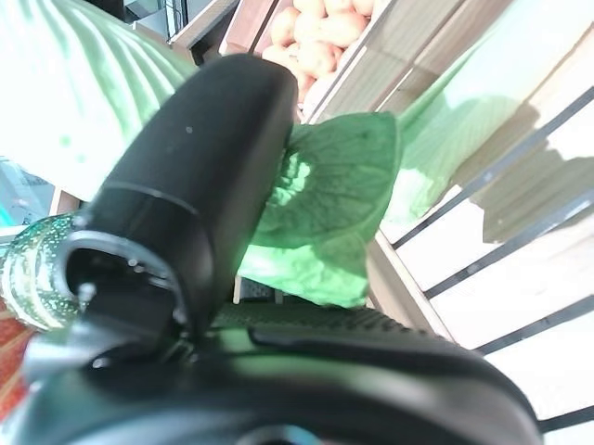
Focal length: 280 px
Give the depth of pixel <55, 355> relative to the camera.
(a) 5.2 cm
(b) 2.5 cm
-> (a) 5.2 cm
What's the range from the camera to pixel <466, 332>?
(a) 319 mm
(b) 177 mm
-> (a) 319 mm
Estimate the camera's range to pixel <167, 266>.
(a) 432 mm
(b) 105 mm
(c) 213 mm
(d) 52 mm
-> (d) 52 mm
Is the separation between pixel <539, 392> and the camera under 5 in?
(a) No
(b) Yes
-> (a) No
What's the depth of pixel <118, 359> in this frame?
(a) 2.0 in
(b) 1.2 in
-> (a) 2.0 in
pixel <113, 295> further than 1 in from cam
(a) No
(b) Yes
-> (b) Yes
